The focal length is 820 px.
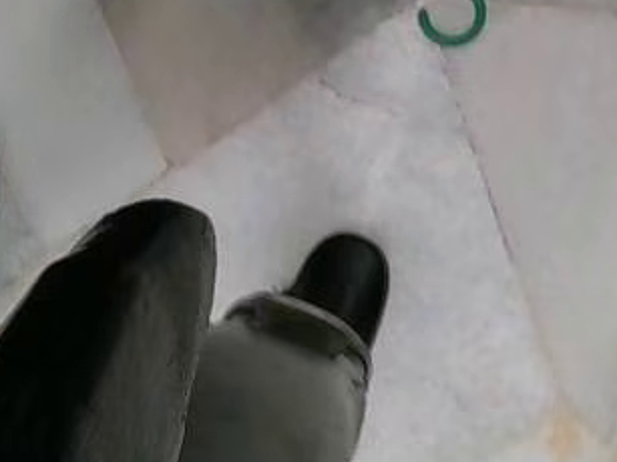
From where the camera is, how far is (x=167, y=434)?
0.087m

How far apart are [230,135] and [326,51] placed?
100 mm

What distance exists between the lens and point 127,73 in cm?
62.3

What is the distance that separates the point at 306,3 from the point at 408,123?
0.405 feet

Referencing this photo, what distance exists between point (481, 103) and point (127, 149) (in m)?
0.279

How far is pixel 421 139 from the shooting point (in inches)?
24.57

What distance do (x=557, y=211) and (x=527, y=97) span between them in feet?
0.310

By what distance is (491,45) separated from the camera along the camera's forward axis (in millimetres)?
612

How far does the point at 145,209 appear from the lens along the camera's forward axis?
0.317ft

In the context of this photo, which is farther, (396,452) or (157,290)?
(396,452)

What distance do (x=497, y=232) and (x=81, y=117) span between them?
33.8cm

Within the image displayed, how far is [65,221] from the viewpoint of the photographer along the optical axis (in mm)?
640

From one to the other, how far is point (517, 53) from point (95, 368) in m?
0.595

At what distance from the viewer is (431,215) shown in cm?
63.2

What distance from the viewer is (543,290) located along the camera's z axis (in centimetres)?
64.0

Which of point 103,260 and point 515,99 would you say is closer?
point 103,260

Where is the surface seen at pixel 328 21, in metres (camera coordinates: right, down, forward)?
(0.015, -0.164, 0.613)

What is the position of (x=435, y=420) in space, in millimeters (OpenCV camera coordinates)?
(101, 150, 656)

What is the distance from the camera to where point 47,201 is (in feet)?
2.093

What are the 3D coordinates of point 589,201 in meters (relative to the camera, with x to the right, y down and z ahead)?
(0.223, -0.023, 0.629)
